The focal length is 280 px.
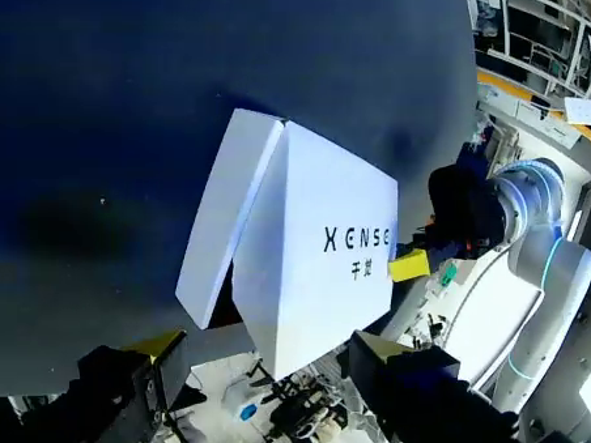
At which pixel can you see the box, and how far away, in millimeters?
(307,235), 148 millimeters

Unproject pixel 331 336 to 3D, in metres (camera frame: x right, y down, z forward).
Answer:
(0.026, 0.080, 0.181)

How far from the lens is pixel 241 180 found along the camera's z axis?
0.142 metres

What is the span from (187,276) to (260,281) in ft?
0.209

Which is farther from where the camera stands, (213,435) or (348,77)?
(213,435)

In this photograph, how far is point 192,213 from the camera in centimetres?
16.8

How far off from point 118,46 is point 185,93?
1.81 inches

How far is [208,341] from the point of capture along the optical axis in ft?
0.813

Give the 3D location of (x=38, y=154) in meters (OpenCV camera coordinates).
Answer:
(-0.116, -0.033, 0.082)

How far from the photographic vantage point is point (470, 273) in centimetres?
387.7

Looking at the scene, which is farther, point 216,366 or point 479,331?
point 479,331

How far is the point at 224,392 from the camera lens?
215.6 centimetres

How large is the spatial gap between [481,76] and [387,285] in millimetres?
960

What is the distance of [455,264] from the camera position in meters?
3.867

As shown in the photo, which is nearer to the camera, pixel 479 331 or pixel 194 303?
pixel 194 303

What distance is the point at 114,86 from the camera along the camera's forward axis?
0.097 m

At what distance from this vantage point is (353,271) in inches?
7.69

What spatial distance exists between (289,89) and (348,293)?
14.9 centimetres
